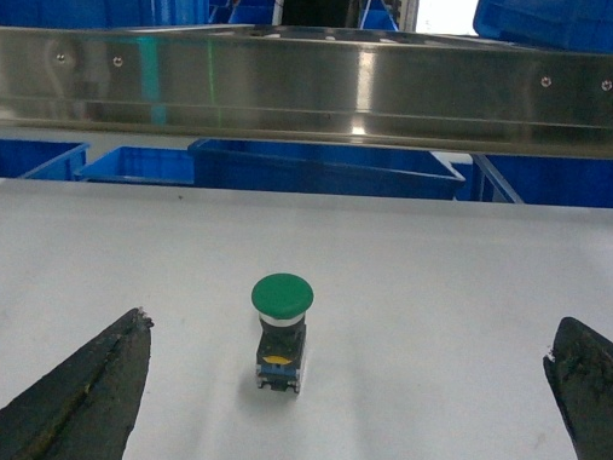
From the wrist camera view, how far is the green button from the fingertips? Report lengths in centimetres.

approx. 20.4 cm

